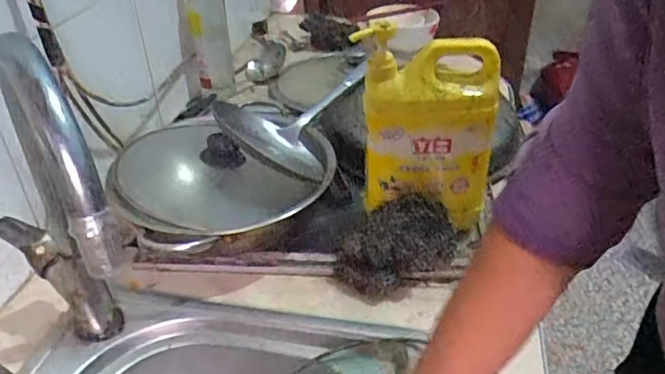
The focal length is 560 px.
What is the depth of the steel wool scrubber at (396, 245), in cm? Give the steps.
Opposite edges: (334, 273), (449, 218)
True size ~ 14.8 cm
Size in pixels = sqrt((449 - 334)**2 + (273 - 218)**2) = 127 px
Distance = focal length * true size / size in pixels = 560 * 14.8 / 127 = 65.3 cm
